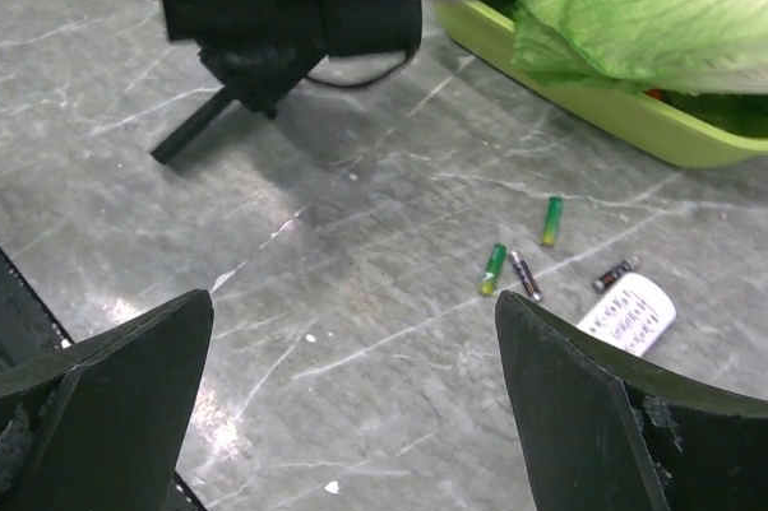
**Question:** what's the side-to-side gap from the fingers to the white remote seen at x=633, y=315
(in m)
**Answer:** right 0.20m

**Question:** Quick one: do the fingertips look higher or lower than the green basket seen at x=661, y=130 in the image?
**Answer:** lower

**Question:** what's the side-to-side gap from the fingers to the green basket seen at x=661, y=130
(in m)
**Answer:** right 0.23m

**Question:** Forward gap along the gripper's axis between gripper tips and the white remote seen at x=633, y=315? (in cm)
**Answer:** roughly 11cm

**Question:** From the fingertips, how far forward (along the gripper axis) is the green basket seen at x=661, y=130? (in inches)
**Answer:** roughly 9in

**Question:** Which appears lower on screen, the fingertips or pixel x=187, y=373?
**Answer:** pixel x=187, y=373

